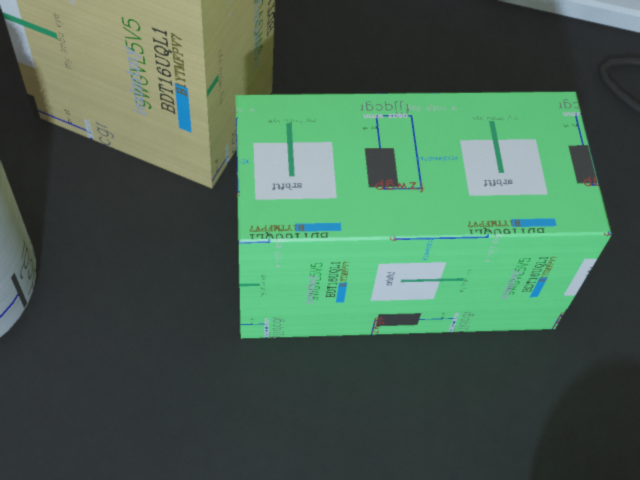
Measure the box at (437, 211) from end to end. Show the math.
Actual size ≈ 13.1 cm
Edges: (238, 216), (604, 208)
Apparent size = sqrt((604 - 238)^2 + (216 - 208)^2) = 366 px
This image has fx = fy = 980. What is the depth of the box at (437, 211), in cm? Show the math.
Depth = focal length * actual size / apparent size = 980 * 13.1 / 366 = 35.1 cm
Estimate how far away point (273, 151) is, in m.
0.355
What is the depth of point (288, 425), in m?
0.383
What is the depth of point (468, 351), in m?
0.404
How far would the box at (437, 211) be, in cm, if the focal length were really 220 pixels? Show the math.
Depth = focal length * actual size / apparent size = 220 * 13.1 / 366 = 7.9 cm
